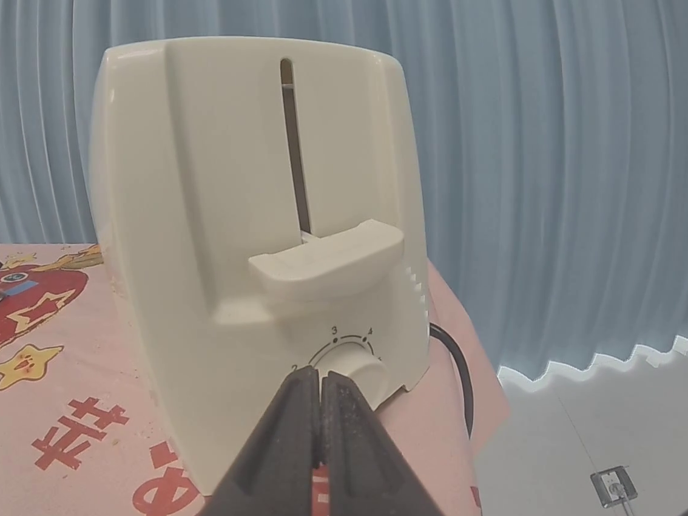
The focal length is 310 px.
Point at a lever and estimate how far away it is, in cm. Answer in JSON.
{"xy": [327, 266], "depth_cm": 8.3}
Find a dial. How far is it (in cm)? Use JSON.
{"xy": [349, 366], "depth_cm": 9.9}
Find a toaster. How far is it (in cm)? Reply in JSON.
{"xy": [204, 232], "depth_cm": 8.3}
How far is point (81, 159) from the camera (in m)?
0.97
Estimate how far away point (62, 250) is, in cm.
46.0
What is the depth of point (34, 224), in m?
1.21
